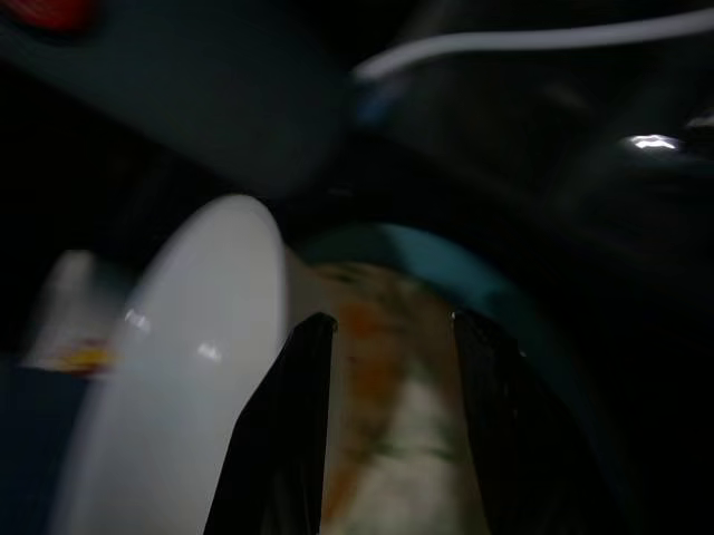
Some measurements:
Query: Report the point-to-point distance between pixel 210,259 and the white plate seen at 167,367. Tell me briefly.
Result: Roughly 57 millimeters in a straight line.
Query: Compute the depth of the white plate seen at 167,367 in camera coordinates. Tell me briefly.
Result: The white plate seen at 167,367 sits about 212 millimeters away.
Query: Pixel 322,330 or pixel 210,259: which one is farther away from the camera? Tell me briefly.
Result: pixel 210,259
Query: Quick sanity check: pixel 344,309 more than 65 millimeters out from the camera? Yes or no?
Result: yes
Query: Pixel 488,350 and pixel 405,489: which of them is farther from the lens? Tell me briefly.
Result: Looks like pixel 405,489.
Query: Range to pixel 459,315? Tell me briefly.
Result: It's about 102 millimeters away.
